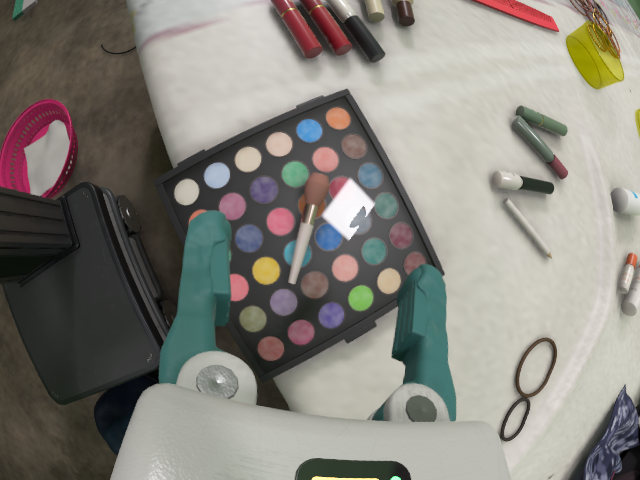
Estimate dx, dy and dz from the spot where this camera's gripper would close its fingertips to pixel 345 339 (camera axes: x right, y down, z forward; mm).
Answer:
(20, 69, 103)

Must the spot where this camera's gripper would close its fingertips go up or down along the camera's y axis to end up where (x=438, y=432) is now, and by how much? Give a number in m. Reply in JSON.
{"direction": "down", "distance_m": 0.028}

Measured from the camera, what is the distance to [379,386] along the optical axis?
0.795 feet

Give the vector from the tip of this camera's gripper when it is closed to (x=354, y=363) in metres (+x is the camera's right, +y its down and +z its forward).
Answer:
(0.029, 0.096, 0.117)

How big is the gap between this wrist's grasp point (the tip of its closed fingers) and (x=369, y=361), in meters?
0.158

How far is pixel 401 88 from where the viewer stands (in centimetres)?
25.5

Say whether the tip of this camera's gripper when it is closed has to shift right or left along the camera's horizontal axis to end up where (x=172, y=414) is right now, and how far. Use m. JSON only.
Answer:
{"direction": "left", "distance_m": 0.023}

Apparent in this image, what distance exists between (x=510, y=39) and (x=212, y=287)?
0.451m

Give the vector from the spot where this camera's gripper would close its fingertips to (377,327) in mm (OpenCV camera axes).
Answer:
(48, 66, 121)

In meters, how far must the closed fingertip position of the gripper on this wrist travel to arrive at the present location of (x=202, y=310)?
0.058

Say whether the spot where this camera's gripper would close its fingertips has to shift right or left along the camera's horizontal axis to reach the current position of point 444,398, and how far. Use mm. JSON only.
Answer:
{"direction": "right", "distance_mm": 35}

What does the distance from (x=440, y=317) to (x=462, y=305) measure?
0.596ft

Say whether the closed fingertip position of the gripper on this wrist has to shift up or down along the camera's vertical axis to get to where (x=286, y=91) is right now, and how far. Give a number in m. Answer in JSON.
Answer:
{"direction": "up", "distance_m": 0.135}

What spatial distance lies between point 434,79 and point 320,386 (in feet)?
1.014

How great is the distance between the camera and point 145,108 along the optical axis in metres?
0.768

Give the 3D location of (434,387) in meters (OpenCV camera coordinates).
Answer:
(0.032, 0.042, 0.075)

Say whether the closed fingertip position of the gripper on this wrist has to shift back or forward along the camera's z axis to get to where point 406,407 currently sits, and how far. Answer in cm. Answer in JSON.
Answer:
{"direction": "back", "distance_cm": 5.8}

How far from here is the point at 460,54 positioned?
0.882 feet

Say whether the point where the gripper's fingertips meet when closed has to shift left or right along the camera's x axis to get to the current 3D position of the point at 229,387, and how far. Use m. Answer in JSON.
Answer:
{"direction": "left", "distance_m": 0.020}

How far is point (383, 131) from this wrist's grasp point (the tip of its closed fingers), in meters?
0.172
